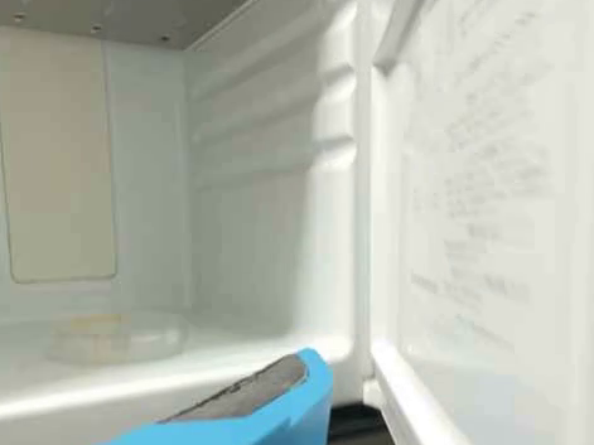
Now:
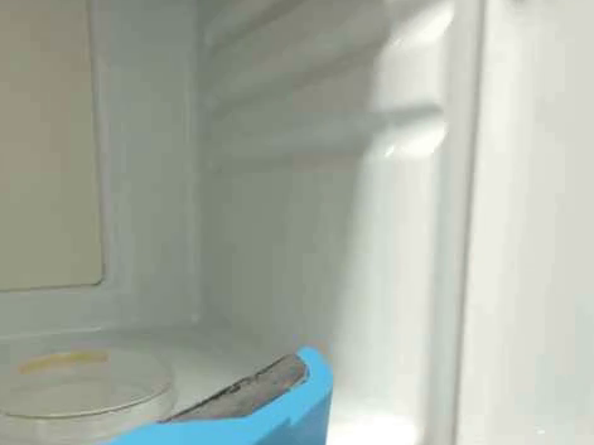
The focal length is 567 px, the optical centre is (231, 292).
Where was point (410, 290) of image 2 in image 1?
[339, 252]
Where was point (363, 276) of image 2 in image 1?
[311, 249]
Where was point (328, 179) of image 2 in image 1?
[286, 187]
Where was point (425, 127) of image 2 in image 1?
[344, 150]
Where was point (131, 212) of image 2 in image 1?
[137, 221]
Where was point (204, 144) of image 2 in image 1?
[193, 168]
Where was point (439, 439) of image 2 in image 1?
[360, 345]
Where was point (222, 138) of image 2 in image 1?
[207, 163]
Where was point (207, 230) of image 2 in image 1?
[196, 234]
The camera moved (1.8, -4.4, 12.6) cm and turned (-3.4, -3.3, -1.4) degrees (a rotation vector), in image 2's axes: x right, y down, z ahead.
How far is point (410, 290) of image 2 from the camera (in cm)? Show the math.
Match in image 1: (339, 252)
Lens distortion: small
Without the rotation = (339, 252) rotated by (3.4, 3.3, 1.4) degrees = (375, 220)
Parallax in y = 220 - 290 = -70 px
Pixels from centre = 220 - 292 = -72 px
Depth = (focal length * move down - pixels from centre * move ahead) / parallax = (567 * (-4.4) - (-72) * 12.6) / (-70) = (-2494.8 - (-907.2)) / (-70) = -1587.6 / (-70) = 22.7 cm
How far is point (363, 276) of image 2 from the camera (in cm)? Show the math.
Match in image 1: (311, 249)
Lens distortion: small
Without the rotation = (311, 249) rotated by (3.4, 3.3, 1.4) degrees = (347, 217)
Parallax in y = 217 - 276 = -59 px
Pixels from centre = 217 - 292 = -75 px
Depth = (focal length * move down - pixels from centre * move ahead) / parallax = (567 * (-4.4) - (-75) * 12.6) / (-59) = (-2494.8 - (-945)) / (-59) = -1549.8 / (-59) = 26.3 cm
